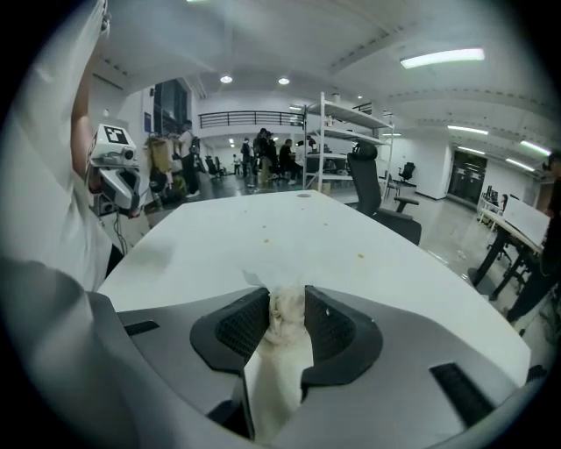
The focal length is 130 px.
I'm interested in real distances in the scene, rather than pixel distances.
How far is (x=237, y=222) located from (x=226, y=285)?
0.19 metres

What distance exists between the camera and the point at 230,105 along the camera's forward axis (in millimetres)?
4896

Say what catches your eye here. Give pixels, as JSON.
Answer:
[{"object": "crumpled white tissue", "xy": [280, 350]}]

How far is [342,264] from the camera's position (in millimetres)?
183

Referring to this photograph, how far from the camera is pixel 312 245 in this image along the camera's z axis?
0.749ft

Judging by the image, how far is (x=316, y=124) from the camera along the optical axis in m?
1.93

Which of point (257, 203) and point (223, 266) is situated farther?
point (257, 203)

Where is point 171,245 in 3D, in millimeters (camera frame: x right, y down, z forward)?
(-241, 47, 222)

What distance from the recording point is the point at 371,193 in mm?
1027

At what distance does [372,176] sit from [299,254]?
4.069ft

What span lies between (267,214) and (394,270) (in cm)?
30.4

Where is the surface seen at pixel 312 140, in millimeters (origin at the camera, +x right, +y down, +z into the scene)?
(486, -1599, 2300)

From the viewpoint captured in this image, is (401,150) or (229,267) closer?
(229,267)

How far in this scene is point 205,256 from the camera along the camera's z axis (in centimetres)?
20.0

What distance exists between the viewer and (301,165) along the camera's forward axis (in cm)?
298.2

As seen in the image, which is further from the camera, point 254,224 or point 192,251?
point 254,224

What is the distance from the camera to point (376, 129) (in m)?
2.47

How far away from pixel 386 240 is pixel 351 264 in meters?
0.12
